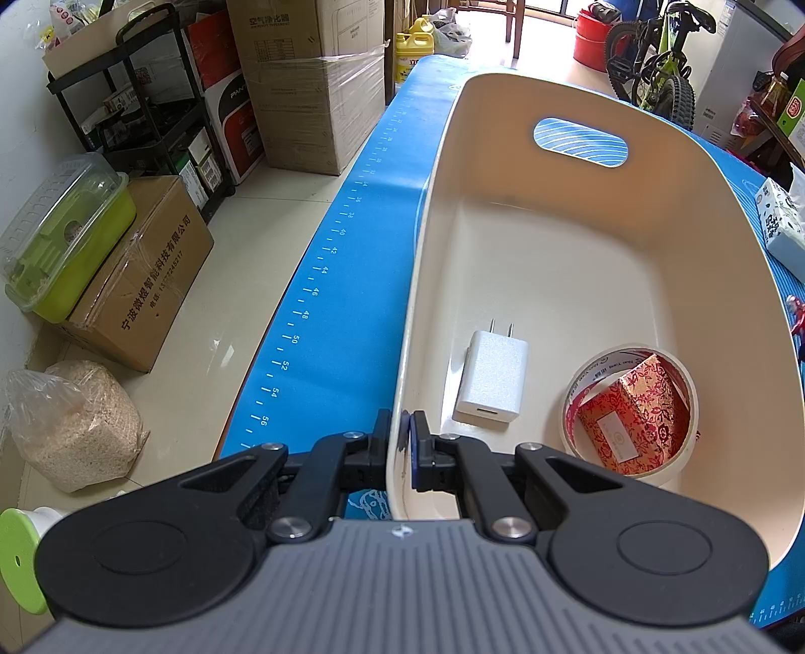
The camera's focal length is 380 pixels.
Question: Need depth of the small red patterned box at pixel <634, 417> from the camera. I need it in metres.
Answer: approximately 0.169 m

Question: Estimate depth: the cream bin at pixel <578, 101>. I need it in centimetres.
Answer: approximately 21.6 cm

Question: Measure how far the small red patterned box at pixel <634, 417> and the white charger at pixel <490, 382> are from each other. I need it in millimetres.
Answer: approximately 84 mm

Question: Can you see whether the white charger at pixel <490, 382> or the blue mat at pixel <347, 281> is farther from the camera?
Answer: the blue mat

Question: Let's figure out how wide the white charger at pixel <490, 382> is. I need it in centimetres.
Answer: approximately 3.6 cm

